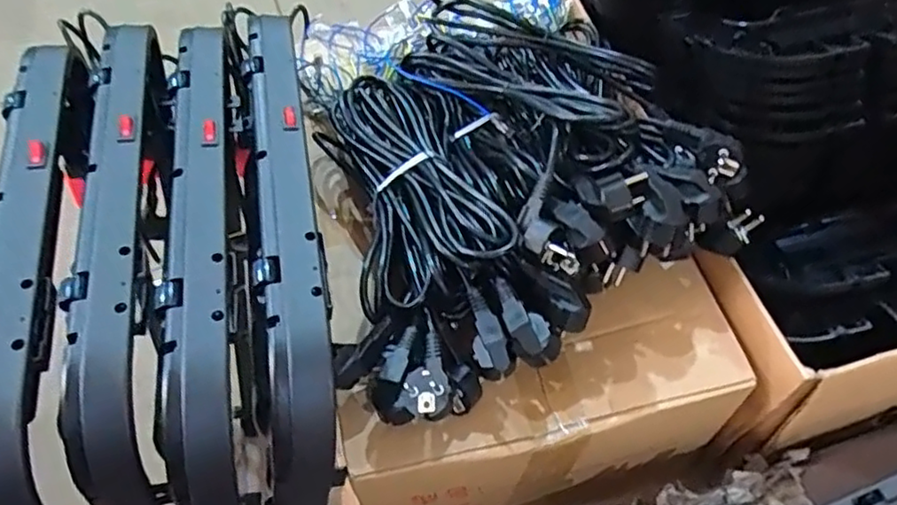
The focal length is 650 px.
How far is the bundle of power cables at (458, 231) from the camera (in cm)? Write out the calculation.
Opposite edges: (401, 76), (401, 423)
Actual span ≈ 30.7 cm
Span in pixels = 423 - 76 = 347 px
Depth = focal length * actual span / span in pixels = 650 * 30.7 / 347 = 57.5 cm
